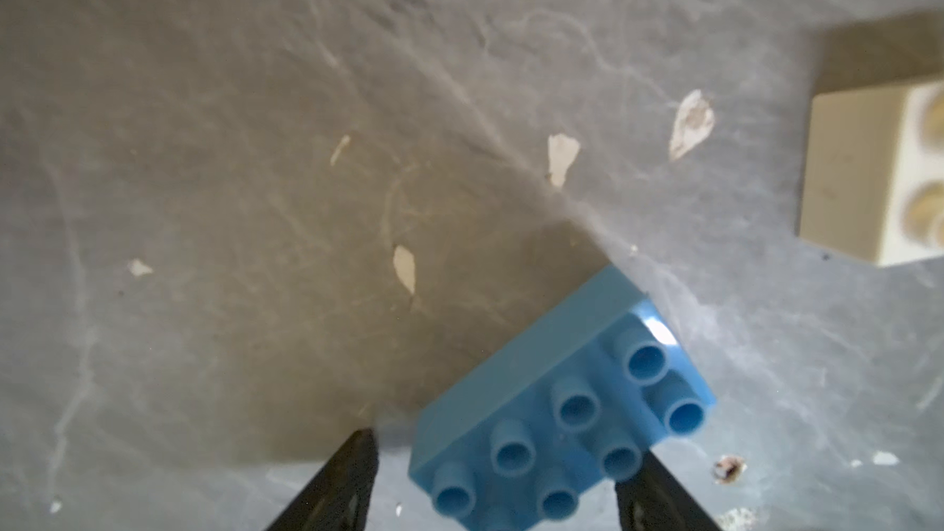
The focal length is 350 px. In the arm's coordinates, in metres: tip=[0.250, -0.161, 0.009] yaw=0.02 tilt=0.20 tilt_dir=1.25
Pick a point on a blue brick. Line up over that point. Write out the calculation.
Blue brick: pixel (550, 420)
Going straight down, the gripper lands at: (487, 453)
Error right in the picture ≈ 0.012 m
Error up in the picture ≈ 0.022 m
Picture right, in the arm's axes = (cos(yaw), sin(yaw)) = (cos(0.02), sin(0.02)) = (1.000, 0.020)
Picture up, in the arm's axes = (-sin(yaw), cos(yaw)) = (-0.020, 1.000)
Move = error right * picture right + error up * picture up = 0.012 * (1.000, 0.020) + 0.022 * (-0.020, 1.000) = (0.012, 0.022) m
Target = tip + move = (0.250, -0.161) + (0.012, 0.022) = (0.262, -0.139) m
Distance to move = sqrt(0.012^2 + 0.022^2) = 0.025 m
Lined up before the move (within 0.02 m)? 0.025 >= 0.02, so no
